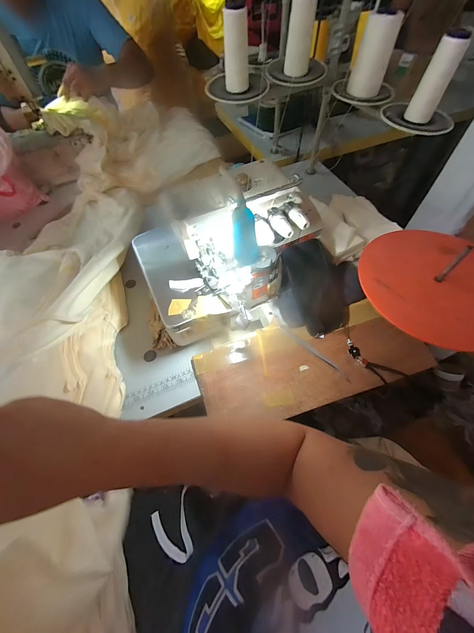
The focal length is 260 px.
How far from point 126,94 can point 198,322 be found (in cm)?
191.2

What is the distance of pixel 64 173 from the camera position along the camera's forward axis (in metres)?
0.77

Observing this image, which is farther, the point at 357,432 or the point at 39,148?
the point at 357,432

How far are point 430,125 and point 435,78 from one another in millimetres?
62

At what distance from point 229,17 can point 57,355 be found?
60.2 cm

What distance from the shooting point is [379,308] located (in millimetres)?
400

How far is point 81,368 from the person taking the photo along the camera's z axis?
41.2 centimetres

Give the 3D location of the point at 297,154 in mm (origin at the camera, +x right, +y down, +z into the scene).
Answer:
(185, -495, 793)

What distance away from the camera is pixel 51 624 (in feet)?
0.80

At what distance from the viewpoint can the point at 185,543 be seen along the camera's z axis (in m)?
0.44

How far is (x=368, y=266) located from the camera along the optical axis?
1.426 feet

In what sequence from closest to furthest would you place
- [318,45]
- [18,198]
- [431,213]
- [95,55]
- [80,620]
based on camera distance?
[80,620]
[318,45]
[18,198]
[431,213]
[95,55]

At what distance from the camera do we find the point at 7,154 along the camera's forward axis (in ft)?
1.93

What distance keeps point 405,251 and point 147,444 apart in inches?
19.36

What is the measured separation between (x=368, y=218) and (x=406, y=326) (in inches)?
10.64

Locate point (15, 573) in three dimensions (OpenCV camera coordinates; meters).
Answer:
(-0.200, 0.231, 0.233)

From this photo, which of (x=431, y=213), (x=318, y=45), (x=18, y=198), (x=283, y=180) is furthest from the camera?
(x=431, y=213)

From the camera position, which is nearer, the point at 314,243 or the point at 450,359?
the point at 314,243

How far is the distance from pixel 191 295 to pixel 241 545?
1.147ft

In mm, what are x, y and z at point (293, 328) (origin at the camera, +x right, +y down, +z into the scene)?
(105, 22, 482)

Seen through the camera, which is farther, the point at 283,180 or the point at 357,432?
the point at 357,432

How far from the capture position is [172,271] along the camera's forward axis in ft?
1.48

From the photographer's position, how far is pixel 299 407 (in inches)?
16.62
